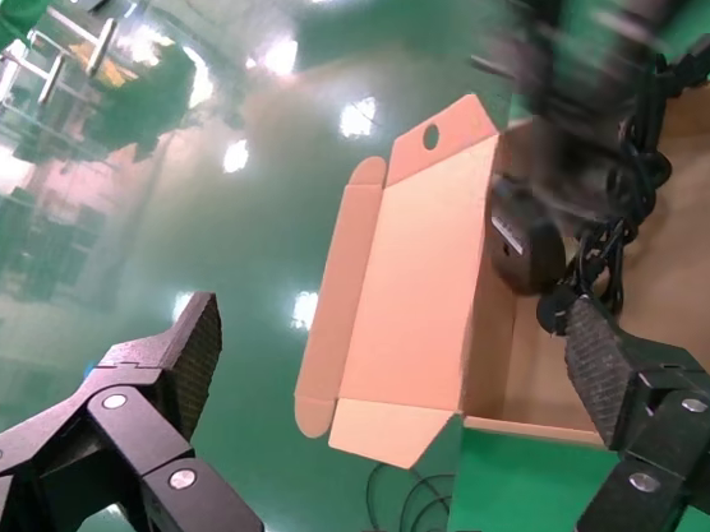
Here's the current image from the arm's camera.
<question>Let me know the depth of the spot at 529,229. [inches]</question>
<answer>The spot at 529,229 sits about 15.1 inches away.</answer>
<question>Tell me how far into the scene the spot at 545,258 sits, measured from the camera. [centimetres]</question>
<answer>Estimated at 38.2 centimetres.</answer>
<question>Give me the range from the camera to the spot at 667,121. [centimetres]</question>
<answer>The camera is 39.0 centimetres from the spot at 667,121.</answer>
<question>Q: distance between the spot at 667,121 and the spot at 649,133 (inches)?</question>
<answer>About 2.4 inches, straight-line.</answer>
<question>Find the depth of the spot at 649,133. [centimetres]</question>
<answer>Maybe 34.5 centimetres.</answer>
